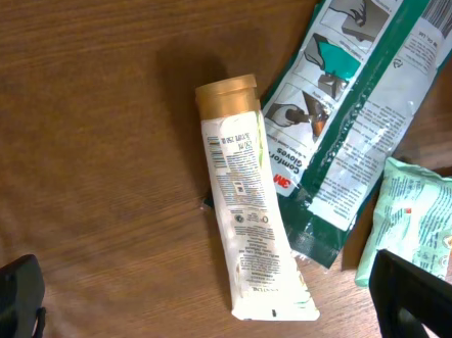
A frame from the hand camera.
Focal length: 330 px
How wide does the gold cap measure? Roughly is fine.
25 millimeters.
